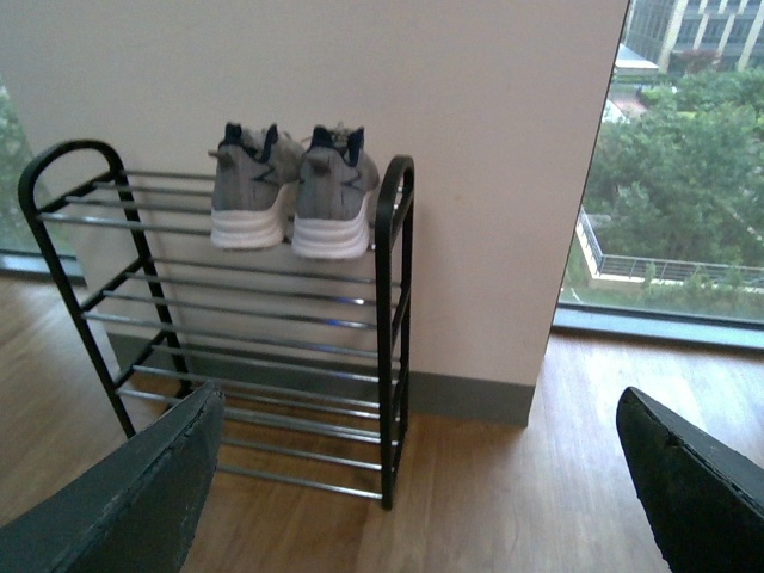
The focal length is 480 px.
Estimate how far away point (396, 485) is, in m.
0.844
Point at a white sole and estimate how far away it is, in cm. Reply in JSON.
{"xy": [236, 229], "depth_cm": 55.8}
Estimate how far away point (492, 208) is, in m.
0.665
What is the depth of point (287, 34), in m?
0.570
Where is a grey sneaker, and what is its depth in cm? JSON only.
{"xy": [258, 161], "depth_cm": 54.4}
